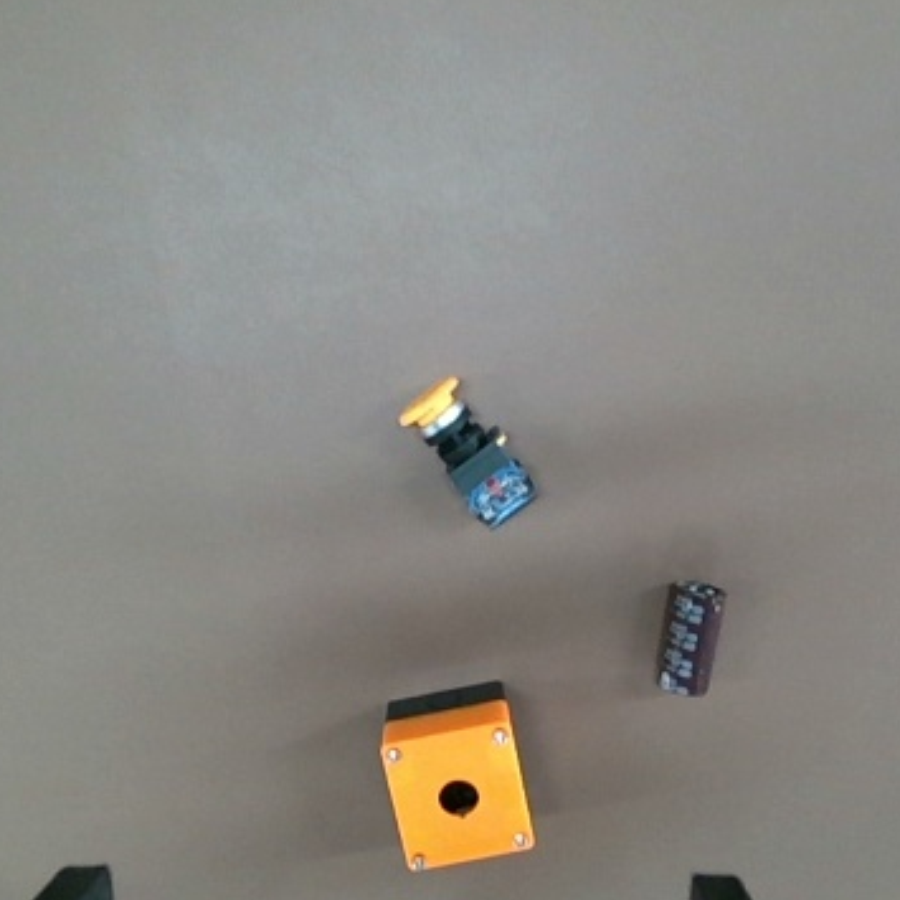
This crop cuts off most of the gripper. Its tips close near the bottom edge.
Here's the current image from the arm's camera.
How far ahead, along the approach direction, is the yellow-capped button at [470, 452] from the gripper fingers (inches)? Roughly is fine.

15 inches

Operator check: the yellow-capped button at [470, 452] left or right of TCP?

Right

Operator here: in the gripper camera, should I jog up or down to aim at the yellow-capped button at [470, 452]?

Up

